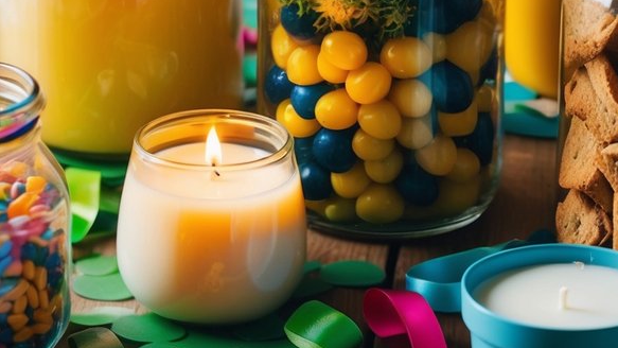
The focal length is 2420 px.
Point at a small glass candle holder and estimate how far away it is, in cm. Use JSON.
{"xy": [211, 218], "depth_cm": 91.1}
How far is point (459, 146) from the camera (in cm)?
98.8
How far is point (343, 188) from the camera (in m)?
0.98
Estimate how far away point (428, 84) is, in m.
0.96
